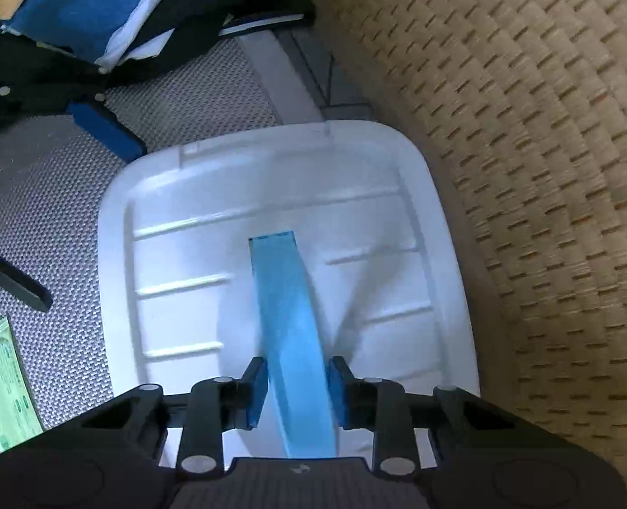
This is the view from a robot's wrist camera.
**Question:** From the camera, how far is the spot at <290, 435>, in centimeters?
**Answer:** 13

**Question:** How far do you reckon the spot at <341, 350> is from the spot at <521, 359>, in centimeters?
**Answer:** 10

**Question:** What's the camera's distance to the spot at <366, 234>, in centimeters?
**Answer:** 18

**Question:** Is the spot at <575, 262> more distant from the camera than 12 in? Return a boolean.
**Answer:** False

